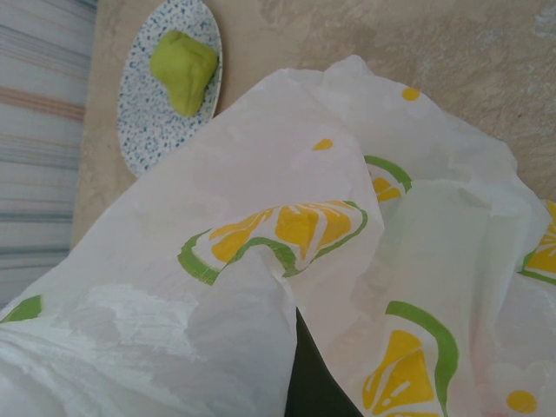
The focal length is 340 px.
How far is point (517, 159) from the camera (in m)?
0.219
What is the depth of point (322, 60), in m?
0.319
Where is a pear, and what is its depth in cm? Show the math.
Position in the image: (182, 65)
Endpoints: (168, 98), (194, 39)
Size in pixels = sqrt((194 - 168)^2 + (98 - 39)^2) = 64 px
Physical size ≈ 7.1 cm
Distance = focal length * physical size / size in pixels = 340 * 7.1 / 64 = 37.7 cm
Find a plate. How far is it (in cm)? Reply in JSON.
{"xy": [143, 122], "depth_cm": 51.0}
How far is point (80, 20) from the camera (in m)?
0.690
